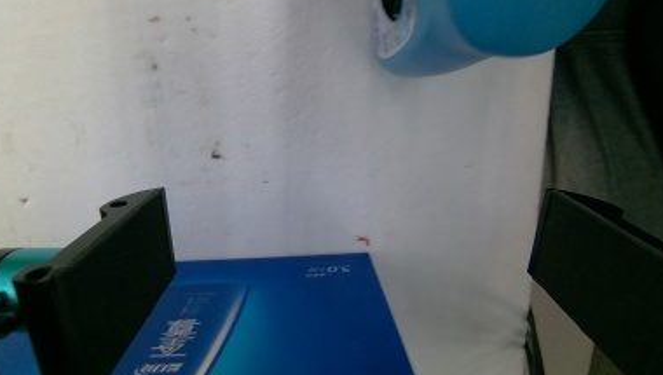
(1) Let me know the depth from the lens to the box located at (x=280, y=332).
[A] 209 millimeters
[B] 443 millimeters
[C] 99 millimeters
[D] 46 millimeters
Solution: A
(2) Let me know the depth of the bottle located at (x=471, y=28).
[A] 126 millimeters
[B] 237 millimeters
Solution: A
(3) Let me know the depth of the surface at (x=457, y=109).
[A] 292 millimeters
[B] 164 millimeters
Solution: A
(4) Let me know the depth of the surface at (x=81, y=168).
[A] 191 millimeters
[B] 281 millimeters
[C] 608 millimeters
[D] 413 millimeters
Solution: B
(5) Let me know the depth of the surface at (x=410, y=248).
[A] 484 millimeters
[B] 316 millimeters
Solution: B
